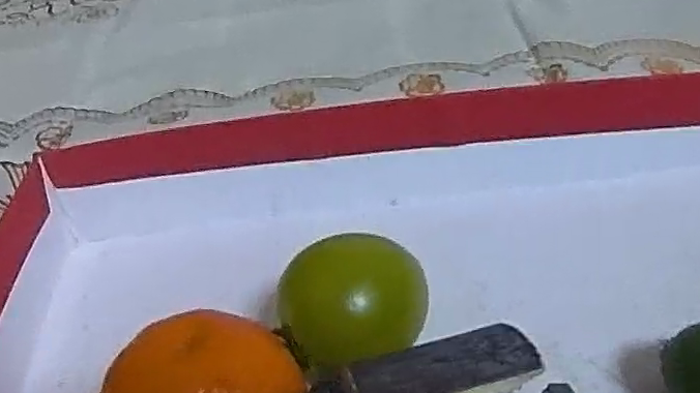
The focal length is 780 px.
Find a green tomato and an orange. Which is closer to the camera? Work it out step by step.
Green tomato: at (353, 296), depth ~ 16.9 cm
Orange: at (204, 370), depth ~ 14.1 cm
Compare the depths: 14.1 < 16.9
Closer: orange
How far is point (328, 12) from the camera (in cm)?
38.5
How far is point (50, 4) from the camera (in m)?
0.429
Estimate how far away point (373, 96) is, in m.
0.306
